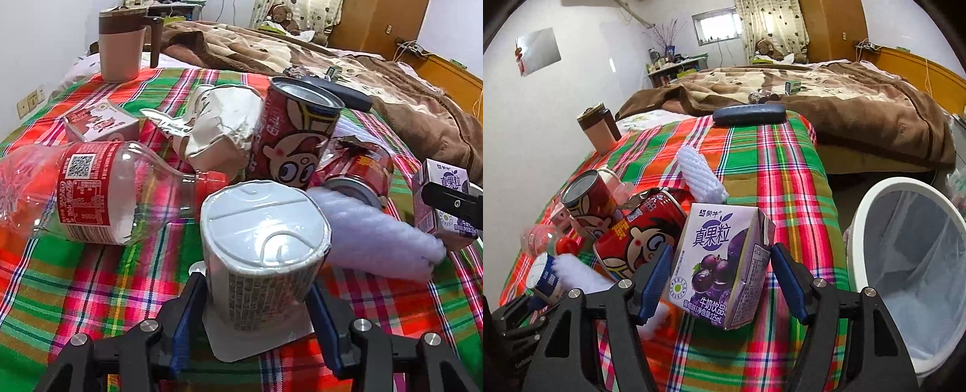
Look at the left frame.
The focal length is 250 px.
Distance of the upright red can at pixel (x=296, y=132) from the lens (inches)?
About 5.6 in from the camera.

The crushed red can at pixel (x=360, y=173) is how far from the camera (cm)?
14.9 cm from the camera.

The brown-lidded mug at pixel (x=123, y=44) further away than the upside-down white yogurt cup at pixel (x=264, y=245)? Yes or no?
yes

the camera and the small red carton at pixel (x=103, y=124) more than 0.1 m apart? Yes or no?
yes

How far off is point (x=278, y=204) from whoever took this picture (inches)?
The depth is 3.7 in.

